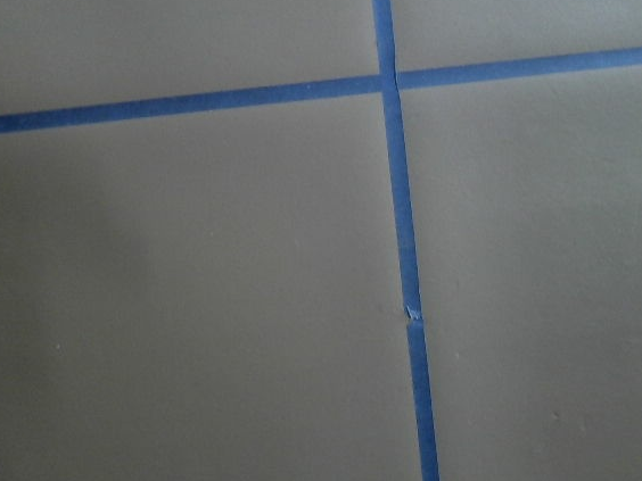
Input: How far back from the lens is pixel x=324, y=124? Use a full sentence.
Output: The range from the camera to pixel x=324, y=124 is 29.7 cm.
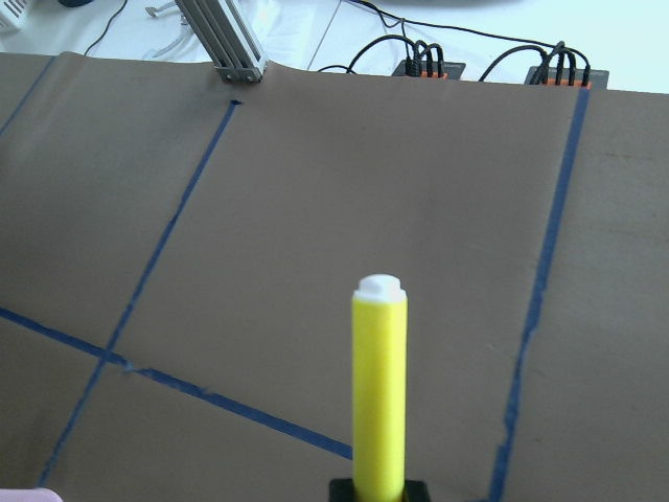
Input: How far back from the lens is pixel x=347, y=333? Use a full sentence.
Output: The range from the camera to pixel x=347, y=333 is 44.4 cm.
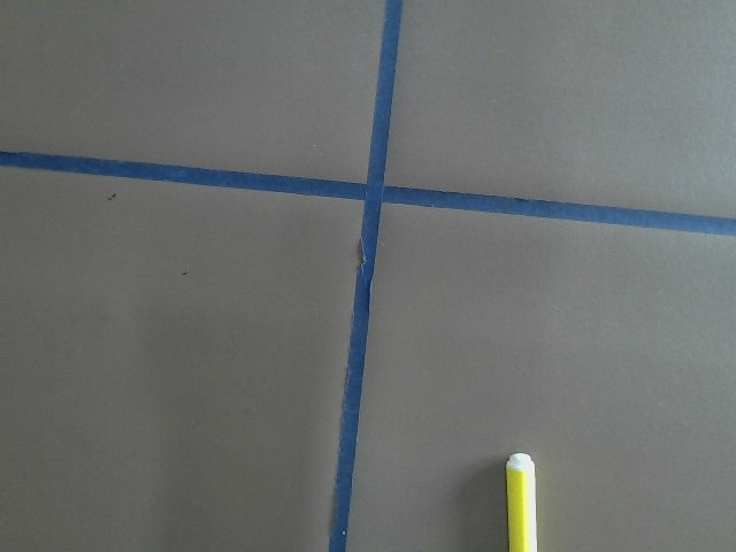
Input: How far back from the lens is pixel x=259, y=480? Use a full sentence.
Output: The range from the camera to pixel x=259, y=480 is 32.0 cm.
